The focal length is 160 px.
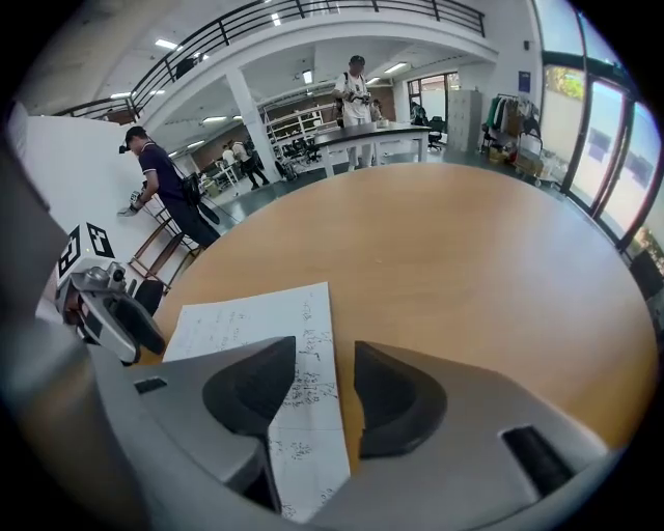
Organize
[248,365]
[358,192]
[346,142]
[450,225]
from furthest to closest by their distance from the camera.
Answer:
[346,142] → [358,192] → [450,225] → [248,365]

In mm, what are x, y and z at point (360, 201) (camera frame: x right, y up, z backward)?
(47, 98, -227)

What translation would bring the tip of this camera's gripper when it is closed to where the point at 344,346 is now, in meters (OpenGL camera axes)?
(0.019, -0.011, -0.008)

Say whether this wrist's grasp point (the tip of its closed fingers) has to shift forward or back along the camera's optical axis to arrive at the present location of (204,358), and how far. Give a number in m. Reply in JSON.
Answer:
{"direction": "back", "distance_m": 0.053}

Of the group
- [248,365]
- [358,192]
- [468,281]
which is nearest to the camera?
[248,365]

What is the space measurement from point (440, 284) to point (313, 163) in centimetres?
335.3

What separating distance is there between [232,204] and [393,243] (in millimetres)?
3382

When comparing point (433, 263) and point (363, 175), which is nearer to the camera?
point (433, 263)

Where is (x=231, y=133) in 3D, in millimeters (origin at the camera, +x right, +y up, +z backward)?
(-2696, 3652, -3085)

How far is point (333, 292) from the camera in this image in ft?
0.478

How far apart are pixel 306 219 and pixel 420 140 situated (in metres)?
1.092

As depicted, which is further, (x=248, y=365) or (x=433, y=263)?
(x=433, y=263)

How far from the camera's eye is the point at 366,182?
264 millimetres

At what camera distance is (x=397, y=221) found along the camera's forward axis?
0.601 ft

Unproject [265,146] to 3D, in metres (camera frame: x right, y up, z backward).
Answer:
(-1.146, 2.109, -2.247)

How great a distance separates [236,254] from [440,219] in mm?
288

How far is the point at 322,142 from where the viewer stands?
0.771 meters

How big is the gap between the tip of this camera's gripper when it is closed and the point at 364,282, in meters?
0.065

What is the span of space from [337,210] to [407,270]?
13.7 centimetres

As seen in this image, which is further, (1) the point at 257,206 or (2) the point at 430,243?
(1) the point at 257,206

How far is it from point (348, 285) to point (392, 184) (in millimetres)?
209

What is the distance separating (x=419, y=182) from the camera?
230mm

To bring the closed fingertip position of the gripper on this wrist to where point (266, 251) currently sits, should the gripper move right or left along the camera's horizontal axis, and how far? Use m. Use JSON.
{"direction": "left", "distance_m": 0.079}

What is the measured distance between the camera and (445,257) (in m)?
0.136

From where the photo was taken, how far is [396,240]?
166 millimetres

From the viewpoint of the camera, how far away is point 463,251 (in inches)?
5.29

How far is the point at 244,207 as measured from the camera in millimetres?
2365
